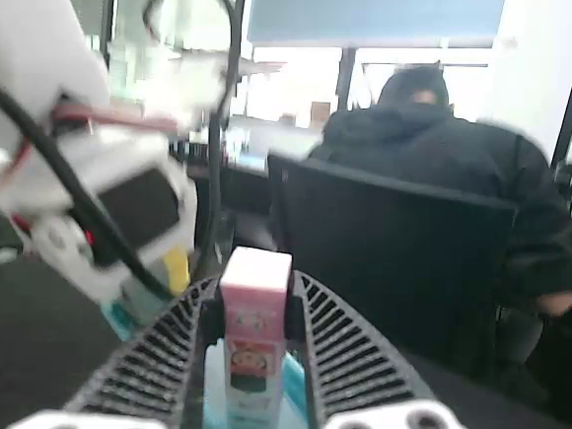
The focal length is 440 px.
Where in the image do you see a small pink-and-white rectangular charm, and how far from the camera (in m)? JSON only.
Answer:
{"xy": [255, 318], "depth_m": 0.124}

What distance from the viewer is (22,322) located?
0.430m

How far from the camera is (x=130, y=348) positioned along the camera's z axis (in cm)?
9.3

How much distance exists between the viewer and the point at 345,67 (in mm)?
2523

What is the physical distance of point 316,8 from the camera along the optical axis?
2.554 metres

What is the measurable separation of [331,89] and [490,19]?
88.4 centimetres

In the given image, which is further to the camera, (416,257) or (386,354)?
(416,257)

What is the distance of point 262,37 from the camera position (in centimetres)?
278.3

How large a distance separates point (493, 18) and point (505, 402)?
212.0 cm

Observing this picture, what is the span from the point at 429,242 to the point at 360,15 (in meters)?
2.114

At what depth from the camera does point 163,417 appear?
78mm

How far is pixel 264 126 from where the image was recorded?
8.673ft

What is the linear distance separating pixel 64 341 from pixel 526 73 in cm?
211.1

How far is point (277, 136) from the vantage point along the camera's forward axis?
2.610 metres

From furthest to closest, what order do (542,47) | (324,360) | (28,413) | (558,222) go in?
(542,47), (558,222), (28,413), (324,360)

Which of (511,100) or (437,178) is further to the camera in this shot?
(511,100)

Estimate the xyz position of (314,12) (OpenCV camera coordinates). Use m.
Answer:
(0.162, -1.164, 2.568)

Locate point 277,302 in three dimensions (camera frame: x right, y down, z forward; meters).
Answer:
(-0.002, 0.024, 0.120)
